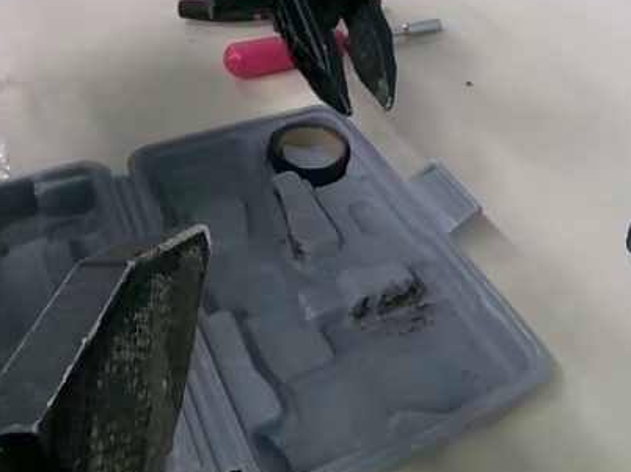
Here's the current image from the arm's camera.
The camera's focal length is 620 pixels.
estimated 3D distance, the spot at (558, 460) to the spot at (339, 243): 13 centimetres.
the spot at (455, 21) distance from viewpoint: 46 centimetres.
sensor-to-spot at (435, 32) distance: 45 centimetres.
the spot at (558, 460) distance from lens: 22 centimetres.
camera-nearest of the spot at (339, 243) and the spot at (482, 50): The spot at (339, 243).
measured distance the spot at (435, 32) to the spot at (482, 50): 4 centimetres.
